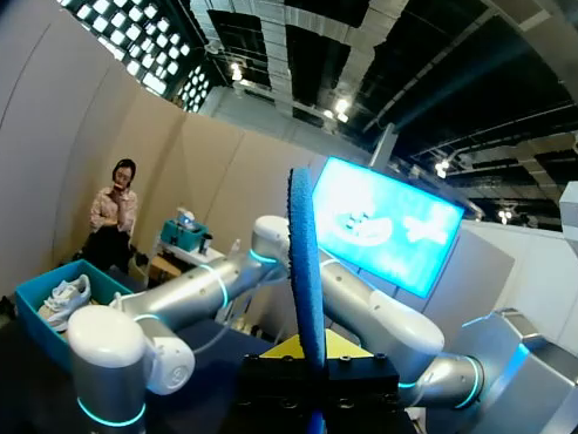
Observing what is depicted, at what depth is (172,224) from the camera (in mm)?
1842

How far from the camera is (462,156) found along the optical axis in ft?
18.245

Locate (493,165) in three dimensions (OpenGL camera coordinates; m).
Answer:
(5.419, 1.533, -4.930)

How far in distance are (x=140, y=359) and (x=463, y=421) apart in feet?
1.920

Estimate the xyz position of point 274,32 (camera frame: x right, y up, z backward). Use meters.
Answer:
(-0.447, 4.055, -4.337)

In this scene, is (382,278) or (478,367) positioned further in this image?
(382,278)

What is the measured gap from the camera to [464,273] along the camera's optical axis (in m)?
1.899

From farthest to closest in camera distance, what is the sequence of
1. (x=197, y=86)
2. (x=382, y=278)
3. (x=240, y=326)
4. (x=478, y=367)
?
(x=197, y=86)
(x=240, y=326)
(x=382, y=278)
(x=478, y=367)

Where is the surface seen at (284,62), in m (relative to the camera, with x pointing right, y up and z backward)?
(-0.232, 3.916, -5.433)

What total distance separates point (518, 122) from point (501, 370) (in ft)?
17.787

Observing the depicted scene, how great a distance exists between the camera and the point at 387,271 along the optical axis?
1516 mm

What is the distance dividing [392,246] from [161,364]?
1.527 m

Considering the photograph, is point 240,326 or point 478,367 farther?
point 240,326

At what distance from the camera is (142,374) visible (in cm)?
19.8

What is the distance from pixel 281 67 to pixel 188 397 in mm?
6803

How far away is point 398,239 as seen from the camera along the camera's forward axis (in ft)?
4.928

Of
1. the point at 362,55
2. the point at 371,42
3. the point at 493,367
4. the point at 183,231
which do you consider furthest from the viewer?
the point at 362,55

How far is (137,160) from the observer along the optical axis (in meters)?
2.285

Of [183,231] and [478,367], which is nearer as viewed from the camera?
[478,367]

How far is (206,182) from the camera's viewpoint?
98.33 inches

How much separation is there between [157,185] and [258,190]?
4.102 ft

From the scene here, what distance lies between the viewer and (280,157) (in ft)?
7.754

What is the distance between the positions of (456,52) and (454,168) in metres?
4.449
